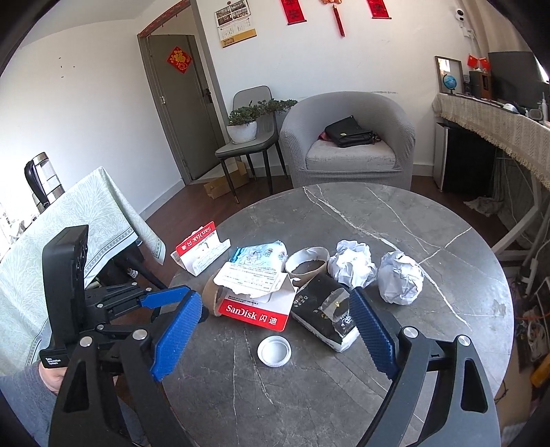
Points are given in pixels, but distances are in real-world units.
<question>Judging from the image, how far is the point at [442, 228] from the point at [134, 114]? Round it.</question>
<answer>~243 centimeters</answer>
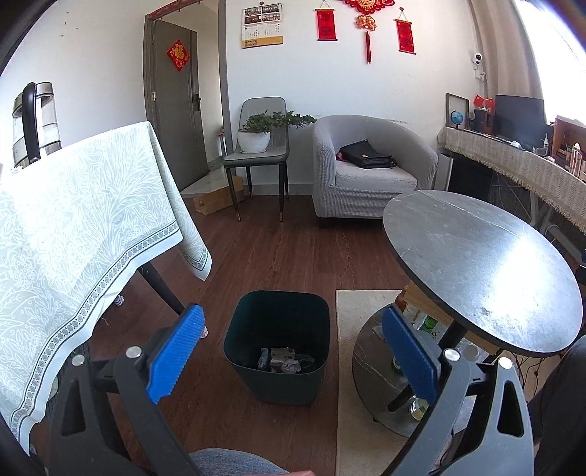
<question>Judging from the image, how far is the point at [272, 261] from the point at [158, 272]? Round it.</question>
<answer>~63 centimeters</answer>
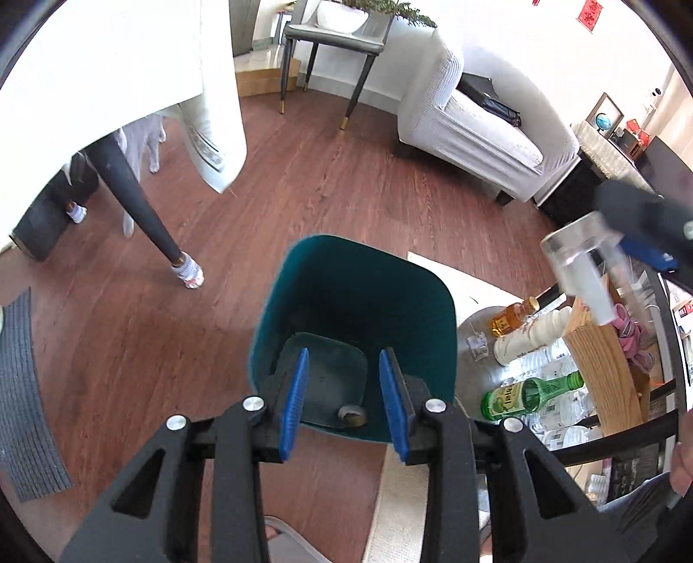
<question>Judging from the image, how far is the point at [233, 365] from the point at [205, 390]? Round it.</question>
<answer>~8 centimeters</answer>
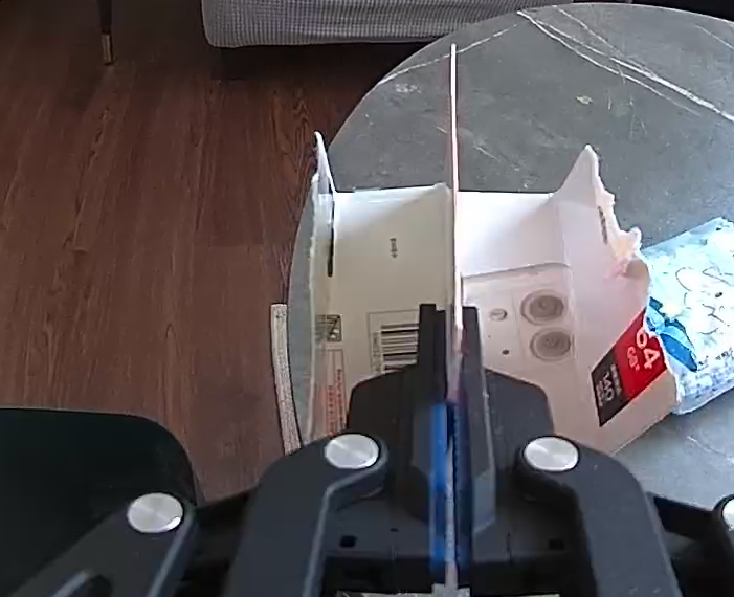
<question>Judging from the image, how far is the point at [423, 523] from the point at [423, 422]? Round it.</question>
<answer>~2 centimeters</answer>
